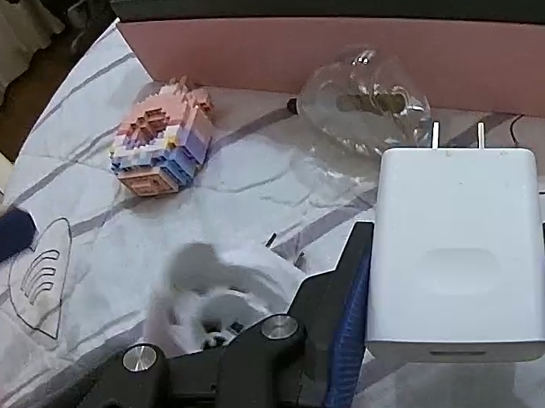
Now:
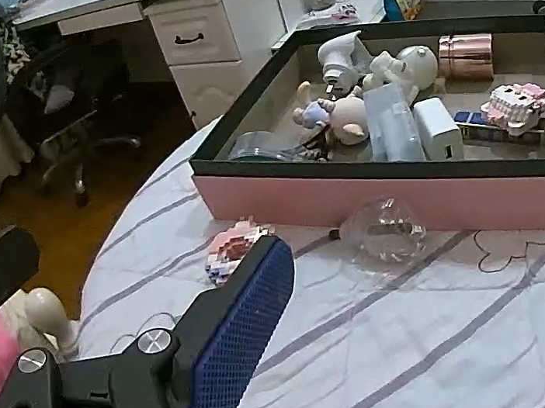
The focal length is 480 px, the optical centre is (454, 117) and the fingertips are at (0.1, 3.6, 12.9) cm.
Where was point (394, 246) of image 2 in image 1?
[375, 132]
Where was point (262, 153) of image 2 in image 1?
out of view
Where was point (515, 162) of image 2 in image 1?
out of view
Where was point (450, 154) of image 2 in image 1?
out of view
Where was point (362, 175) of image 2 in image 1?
[335, 11]
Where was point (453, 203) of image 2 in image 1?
[478, 65]
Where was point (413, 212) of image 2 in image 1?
[407, 75]
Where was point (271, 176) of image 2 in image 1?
[211, 16]
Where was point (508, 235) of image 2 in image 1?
out of view
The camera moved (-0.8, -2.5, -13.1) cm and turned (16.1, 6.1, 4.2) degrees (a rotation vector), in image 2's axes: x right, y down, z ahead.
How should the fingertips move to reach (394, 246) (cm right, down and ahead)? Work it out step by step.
In image 1: (375, 132)
Lens distortion: small
Corrected for the turn = (375, 132) rotated by (-16.1, -6.1, -4.2) degrees = (322, 282)
Parallax in x = 322 − 394 = -72 px
Pixels from centre = 322 − 454 = -132 px
Depth = (focal length × move right − pixels from centre × move ahead) / parallax = (480 × (-0.8) − (-132) × (-13.1)) / (-72) = (-384 − 1729.2) / (-72) = -2113.2 / (-72) = 29.3 cm
Right of the camera ≈ -3.8 cm
Down from the camera ≈ 8.1 cm
From the fingertips = (right, down, depth) − fingertips = (-3.8, 8.1, 29.3) − (0.1, 3.6, 12.9) = (-3.9, 4.5, 16.4) cm
Between the fingers? no
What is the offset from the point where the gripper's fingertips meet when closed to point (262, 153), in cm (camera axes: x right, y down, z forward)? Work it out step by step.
In image 1: out of view, so can't triangulate
Depth by eye ≈ 33.1 cm
Right of the camera ≈ -14.1 cm
Down from the camera ≈ 2.6 cm
From the fingertips = (right, down, depth) − fingertips = (-14.1, 2.6, 33.1) − (0.1, 3.6, 12.9) = (-14.2, -1.0, 20.2) cm
Between the fingers? no
